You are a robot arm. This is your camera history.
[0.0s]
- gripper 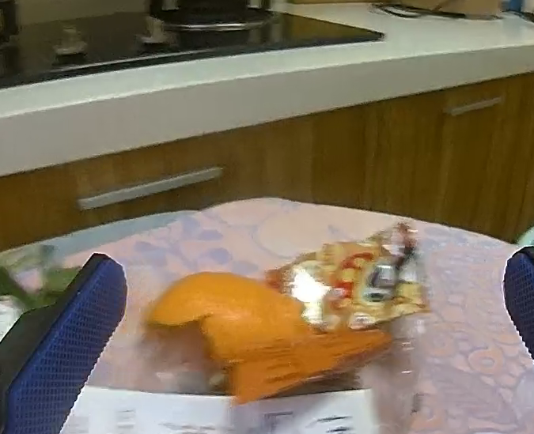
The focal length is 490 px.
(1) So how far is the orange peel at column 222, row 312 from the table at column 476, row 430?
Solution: About 15.6 cm.
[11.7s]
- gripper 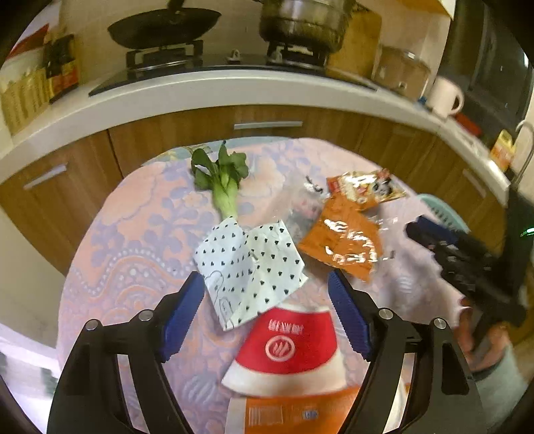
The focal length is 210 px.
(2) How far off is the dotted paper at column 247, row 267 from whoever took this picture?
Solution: About 14.2 cm.
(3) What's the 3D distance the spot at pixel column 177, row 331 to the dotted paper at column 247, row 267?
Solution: About 7.5 cm.
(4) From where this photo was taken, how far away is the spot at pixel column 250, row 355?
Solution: About 12.0 cm.
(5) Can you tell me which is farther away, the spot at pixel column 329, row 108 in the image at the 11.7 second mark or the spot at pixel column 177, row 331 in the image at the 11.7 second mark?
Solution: The spot at pixel column 329, row 108 in the image at the 11.7 second mark.
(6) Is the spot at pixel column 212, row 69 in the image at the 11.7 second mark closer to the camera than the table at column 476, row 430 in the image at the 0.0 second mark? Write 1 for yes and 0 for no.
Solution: 0
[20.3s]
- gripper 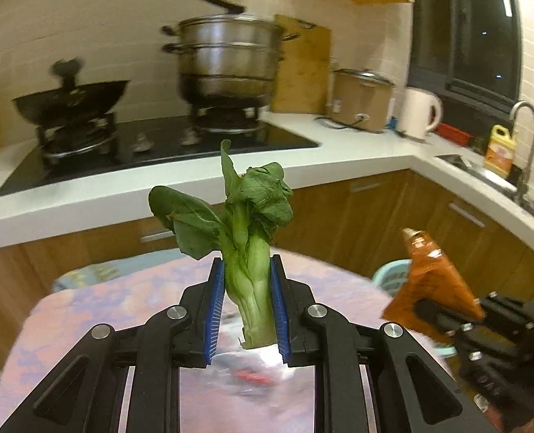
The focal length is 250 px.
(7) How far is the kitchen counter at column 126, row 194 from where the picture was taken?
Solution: About 32.1 cm.
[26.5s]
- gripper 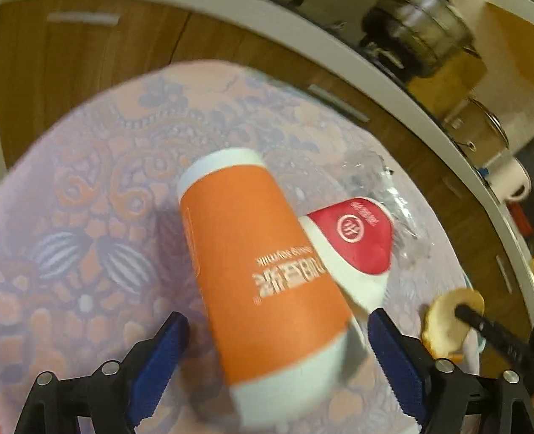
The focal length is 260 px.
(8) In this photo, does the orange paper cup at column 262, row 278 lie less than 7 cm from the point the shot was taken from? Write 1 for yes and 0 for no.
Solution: 0
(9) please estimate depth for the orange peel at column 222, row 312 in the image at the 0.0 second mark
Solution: About 27.1 cm.
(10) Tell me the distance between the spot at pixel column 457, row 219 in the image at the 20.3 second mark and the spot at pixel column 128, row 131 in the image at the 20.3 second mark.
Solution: About 101.7 cm.
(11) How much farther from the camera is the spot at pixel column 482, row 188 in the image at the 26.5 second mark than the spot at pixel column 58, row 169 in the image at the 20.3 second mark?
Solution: 29.8 cm.
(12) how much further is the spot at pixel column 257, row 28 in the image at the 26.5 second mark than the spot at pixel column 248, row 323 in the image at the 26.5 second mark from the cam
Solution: About 21.9 cm.
